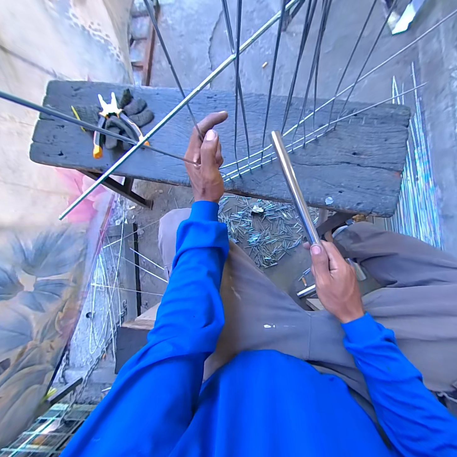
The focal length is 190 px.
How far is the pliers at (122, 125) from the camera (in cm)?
48.6
